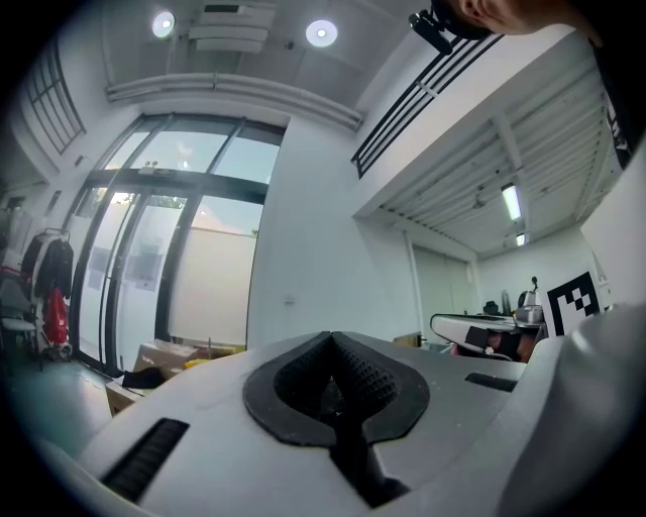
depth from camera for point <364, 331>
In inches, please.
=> about 64.7 in
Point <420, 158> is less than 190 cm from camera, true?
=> yes
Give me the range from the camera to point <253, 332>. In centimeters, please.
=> about 121.1 cm
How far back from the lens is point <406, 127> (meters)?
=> about 1.238 m
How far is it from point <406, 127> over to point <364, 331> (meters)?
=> about 2.338 m
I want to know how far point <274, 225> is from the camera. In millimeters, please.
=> about 1584 mm
